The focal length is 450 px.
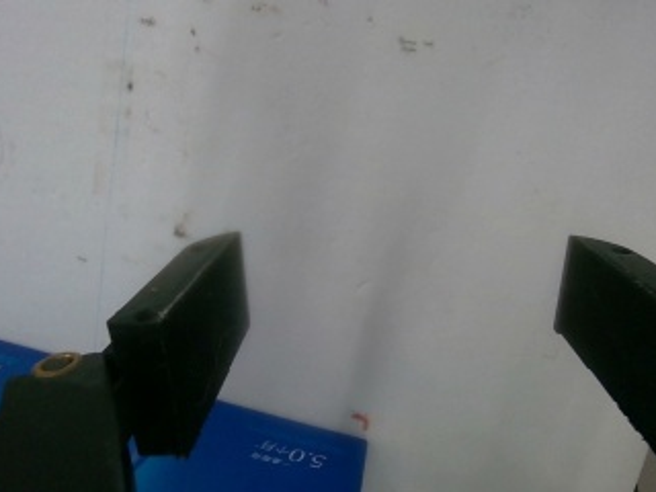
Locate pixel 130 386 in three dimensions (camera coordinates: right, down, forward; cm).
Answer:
(-3.1, 2.2, 7.2)

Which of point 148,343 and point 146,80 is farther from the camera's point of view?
point 146,80

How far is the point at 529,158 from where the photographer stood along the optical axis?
0.20 meters

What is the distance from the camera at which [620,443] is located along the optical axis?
214 mm

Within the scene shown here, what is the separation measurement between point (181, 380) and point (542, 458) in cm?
21.7

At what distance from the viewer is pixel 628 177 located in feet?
0.64

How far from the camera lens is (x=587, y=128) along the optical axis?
0.641ft

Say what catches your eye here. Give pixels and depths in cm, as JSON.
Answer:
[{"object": "box", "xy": [253, 456], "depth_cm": 20.4}]

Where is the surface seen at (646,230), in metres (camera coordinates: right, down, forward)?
(0.150, -0.007, 0.198)

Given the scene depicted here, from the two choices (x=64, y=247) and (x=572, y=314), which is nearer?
(x=572, y=314)

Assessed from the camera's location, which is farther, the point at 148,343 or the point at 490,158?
the point at 490,158

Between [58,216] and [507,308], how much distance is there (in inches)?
9.29

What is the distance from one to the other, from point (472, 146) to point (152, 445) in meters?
0.18

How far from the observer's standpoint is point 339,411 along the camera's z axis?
0.23 meters

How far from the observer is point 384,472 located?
0.23 meters

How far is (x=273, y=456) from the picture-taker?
207 mm

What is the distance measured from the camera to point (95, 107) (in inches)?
9.09

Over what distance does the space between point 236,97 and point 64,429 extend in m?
0.19
